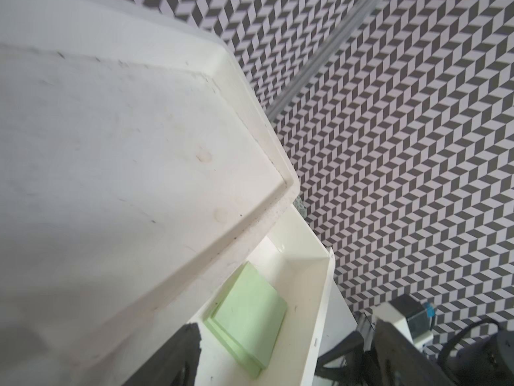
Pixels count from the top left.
how far forward along the gripper's pointing direction is the spot @ x=314, y=315 relative to the finger tips
Answer in cm. Number only. Answer: 9.9
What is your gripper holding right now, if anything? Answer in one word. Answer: Nothing
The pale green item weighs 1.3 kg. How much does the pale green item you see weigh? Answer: The pale green item weighs 1.3 kg.
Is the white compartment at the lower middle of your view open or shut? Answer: It is open.
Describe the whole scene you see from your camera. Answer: A large white surface with a raised rim and a few scuff marks fills the left of the view. Beside it is an open white compartment with a flat, pale green item inside. Behind them is a surface covered in a dark and light geometric pattern, and dark gripper parts show along the bottom edge.
Please say if the spot @ x=314, y=315 is on the left or right of the tool. Answer: right
